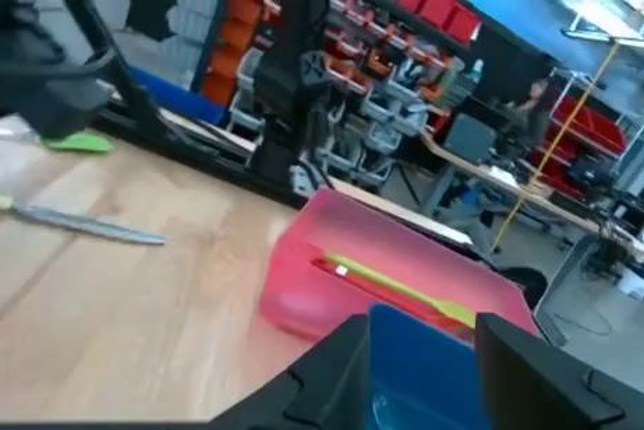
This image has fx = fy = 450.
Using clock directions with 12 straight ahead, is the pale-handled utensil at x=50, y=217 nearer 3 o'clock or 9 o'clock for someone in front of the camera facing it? 3 o'clock
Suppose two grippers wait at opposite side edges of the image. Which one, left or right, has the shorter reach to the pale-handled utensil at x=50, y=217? left
